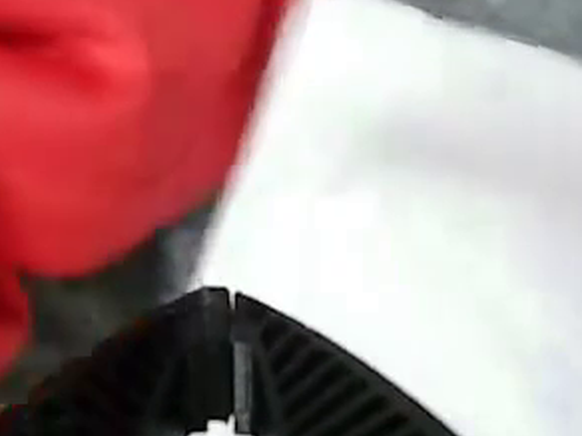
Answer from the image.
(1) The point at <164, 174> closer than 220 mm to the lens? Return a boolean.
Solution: true
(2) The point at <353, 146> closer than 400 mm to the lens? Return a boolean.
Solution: true
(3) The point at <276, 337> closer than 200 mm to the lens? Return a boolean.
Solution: true
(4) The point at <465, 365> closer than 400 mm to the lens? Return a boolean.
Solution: true
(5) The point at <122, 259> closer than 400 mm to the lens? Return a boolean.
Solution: true
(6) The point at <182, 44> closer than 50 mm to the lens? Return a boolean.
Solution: false
